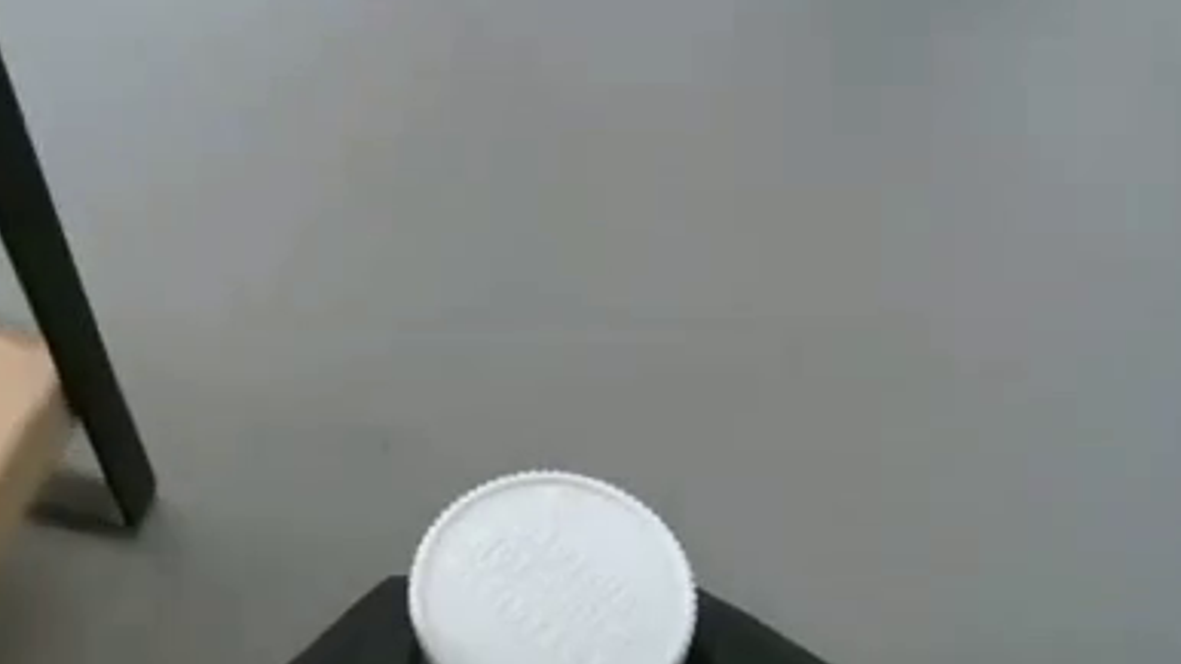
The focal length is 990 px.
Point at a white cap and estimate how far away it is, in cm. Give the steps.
Location: (552, 598)
Endpoints: (411, 611), (692, 611)
Size in the image = 692 - 411 = 281 px
True size ≈ 2.6 cm
Distance from the camera = focal length · true size / size in the image = 990 · 2.6 / 281 = 9.2 cm
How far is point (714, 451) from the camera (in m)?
0.214
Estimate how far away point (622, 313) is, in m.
0.239
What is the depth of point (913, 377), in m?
0.226
